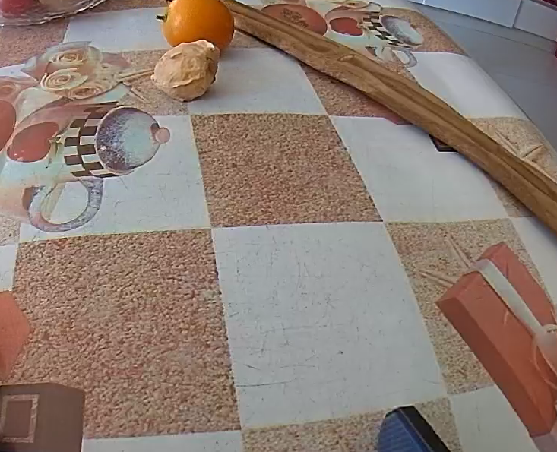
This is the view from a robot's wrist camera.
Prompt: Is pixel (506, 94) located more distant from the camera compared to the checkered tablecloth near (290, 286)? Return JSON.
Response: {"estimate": true}

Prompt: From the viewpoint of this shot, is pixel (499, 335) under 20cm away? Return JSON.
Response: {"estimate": true}

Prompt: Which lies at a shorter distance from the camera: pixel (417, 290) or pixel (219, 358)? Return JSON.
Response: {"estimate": "pixel (219, 358)"}

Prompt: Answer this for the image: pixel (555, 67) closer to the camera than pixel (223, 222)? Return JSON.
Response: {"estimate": false}

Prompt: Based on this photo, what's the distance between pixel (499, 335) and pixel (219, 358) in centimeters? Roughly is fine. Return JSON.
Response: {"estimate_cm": 9}

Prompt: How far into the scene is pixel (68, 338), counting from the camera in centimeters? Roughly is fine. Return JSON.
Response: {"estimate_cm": 12}

